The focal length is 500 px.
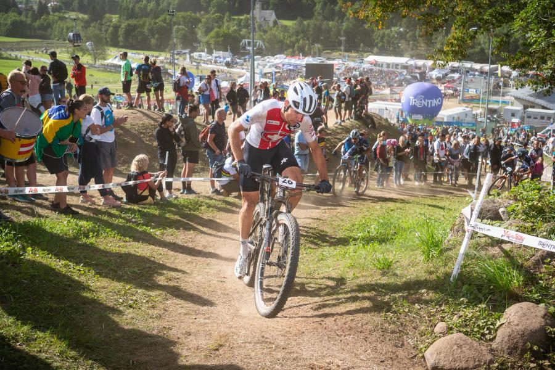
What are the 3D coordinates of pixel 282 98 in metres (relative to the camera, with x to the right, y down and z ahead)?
(0.27, -4.46, 25.73)

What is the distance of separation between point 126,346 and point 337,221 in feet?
23.4

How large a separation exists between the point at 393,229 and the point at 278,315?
4.41 meters

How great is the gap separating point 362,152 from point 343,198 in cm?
169

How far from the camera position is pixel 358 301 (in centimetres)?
579

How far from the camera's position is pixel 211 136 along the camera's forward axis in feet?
40.3

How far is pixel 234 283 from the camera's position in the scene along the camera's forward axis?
6.73m

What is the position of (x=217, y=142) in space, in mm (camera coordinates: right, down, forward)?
(-1499, -1079, 12602)

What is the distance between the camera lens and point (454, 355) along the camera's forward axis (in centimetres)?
446

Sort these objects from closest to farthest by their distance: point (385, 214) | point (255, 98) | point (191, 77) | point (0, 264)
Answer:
point (0, 264), point (385, 214), point (191, 77), point (255, 98)

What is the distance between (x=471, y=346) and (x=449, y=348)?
0.19m

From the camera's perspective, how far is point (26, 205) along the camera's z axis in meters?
8.69

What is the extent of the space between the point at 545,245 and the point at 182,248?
5.42 metres

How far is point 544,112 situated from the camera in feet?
222

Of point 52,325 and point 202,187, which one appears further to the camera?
point 202,187

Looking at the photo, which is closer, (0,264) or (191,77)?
(0,264)

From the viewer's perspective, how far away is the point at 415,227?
8508 millimetres

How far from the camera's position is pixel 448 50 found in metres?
12.6

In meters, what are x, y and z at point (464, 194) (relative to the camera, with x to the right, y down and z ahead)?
(6.83, 0.35, 18.25)

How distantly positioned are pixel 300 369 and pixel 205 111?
17519 millimetres

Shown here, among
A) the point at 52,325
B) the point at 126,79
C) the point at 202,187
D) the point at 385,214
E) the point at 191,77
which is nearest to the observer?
the point at 52,325

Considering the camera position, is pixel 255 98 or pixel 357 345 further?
pixel 255 98

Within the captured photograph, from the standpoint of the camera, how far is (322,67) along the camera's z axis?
40.8 m
